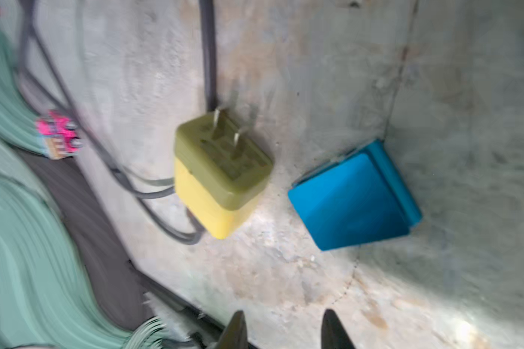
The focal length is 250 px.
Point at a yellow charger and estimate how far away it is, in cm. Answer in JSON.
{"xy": [224, 169], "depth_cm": 10.2}
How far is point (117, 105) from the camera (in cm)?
20.8
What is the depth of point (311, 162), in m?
0.10
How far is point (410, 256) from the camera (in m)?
0.09
